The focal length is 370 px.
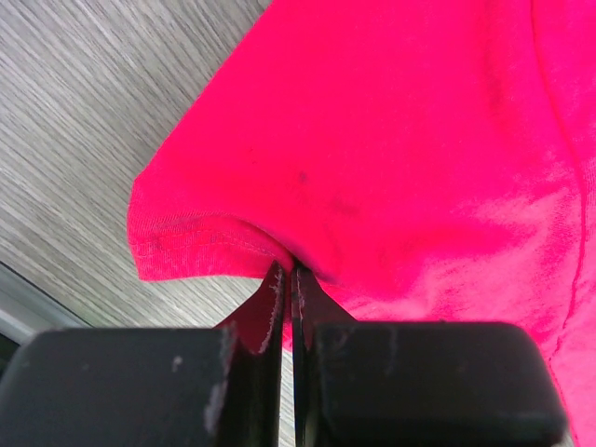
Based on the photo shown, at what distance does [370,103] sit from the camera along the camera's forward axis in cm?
11.8

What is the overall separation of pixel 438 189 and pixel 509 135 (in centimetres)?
3.0

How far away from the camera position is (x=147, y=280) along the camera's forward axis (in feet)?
0.473

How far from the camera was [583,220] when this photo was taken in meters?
0.145

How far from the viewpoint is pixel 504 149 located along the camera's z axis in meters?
0.127

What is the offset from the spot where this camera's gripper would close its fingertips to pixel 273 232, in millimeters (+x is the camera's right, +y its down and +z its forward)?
(-6, -16, -15)

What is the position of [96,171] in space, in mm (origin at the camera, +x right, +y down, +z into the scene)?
(-70, -19, 126)

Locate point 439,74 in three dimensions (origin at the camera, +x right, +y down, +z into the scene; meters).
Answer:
(0.044, -0.048, 0.115)

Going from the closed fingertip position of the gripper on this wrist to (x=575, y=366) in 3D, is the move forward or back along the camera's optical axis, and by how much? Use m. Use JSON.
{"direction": "forward", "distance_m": 0.046}

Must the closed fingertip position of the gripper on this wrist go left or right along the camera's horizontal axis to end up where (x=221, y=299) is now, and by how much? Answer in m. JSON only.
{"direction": "left", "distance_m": 0.030}

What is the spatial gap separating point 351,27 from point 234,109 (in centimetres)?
4.3

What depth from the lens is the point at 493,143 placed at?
126 millimetres

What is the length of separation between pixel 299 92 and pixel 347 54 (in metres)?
0.018

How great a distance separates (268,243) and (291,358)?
0.073m

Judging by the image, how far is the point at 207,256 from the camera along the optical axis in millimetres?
140

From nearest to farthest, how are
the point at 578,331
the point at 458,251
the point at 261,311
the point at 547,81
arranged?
the point at 261,311 < the point at 547,81 < the point at 458,251 < the point at 578,331

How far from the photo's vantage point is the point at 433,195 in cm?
13.3

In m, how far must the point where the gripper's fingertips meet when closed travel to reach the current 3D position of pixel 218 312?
0.040

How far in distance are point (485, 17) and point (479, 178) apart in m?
0.052

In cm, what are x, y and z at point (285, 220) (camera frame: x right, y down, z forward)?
(-0.5, -0.2, 13.4)

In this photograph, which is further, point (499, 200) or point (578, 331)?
point (578, 331)

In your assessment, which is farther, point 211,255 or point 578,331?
point 578,331

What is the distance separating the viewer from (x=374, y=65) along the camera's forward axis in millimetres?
112

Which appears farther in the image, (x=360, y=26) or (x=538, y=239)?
(x=538, y=239)

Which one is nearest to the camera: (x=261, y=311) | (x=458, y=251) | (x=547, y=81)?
(x=261, y=311)

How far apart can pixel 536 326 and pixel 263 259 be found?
139 mm

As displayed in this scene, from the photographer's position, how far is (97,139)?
0.120 meters
